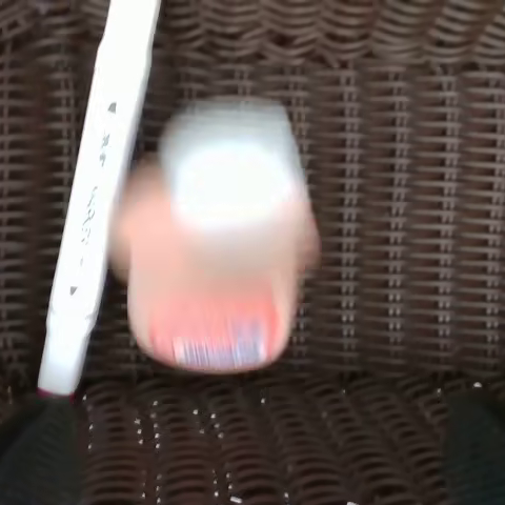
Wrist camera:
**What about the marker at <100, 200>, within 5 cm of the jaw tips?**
no

